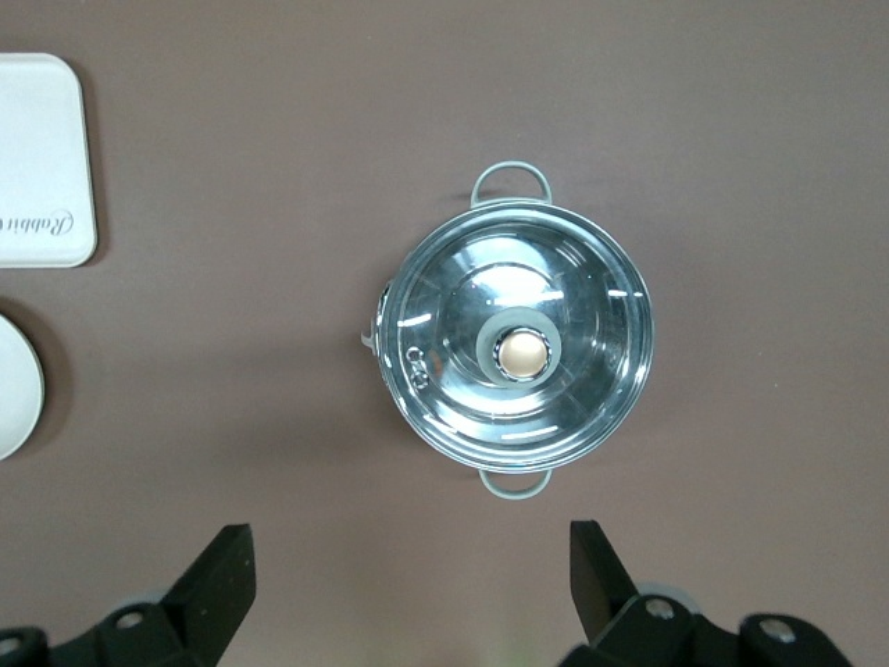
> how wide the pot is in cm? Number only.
24.0
